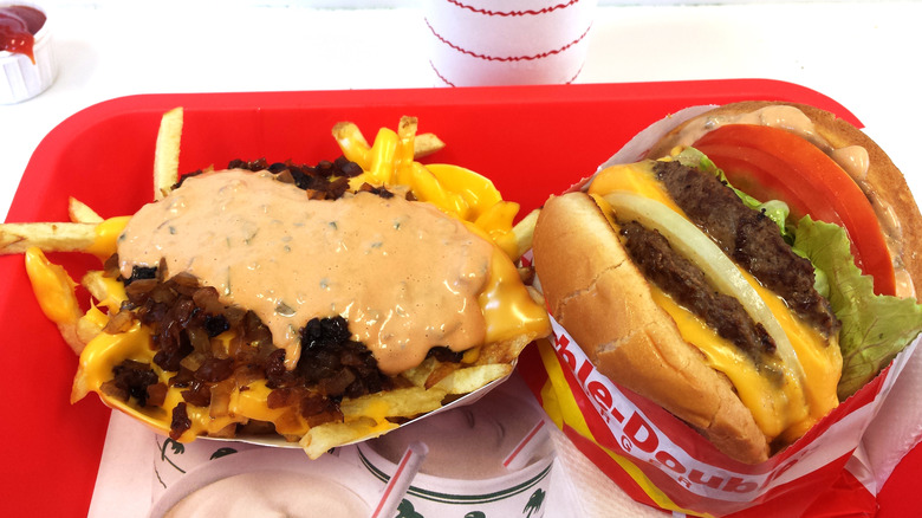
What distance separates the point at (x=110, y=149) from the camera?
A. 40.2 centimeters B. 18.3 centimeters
A.
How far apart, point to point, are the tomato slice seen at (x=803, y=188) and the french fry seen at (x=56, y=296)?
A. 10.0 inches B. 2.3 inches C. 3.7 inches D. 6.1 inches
A.
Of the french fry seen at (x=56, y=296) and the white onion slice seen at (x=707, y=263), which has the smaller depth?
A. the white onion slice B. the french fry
A.
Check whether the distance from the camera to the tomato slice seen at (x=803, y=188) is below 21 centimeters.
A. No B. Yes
A.
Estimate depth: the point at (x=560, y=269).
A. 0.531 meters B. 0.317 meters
B.
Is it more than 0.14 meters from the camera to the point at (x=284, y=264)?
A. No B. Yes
B.
